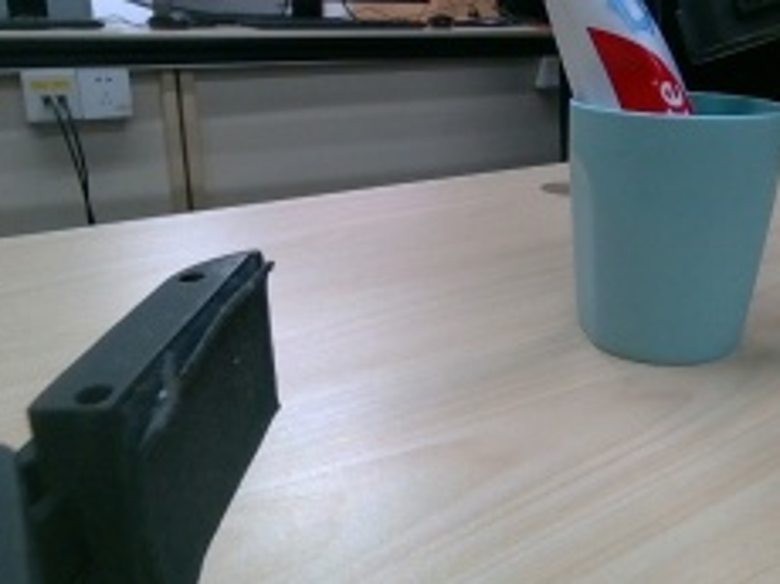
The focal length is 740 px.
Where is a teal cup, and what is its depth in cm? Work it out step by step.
Position in the image: (676, 171)
Endpoints: (574, 227), (768, 227)
Apparent size = 768 - 574 = 194 px
True size: about 7.5 cm
Depth = focal length * true size / apparent size = 740 * 7.5 / 194 = 28.6 cm
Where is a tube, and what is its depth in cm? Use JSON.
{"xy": [615, 52], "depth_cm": 29.1}
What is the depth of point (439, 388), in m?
0.278
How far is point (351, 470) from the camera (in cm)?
22.8
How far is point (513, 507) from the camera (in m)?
0.212
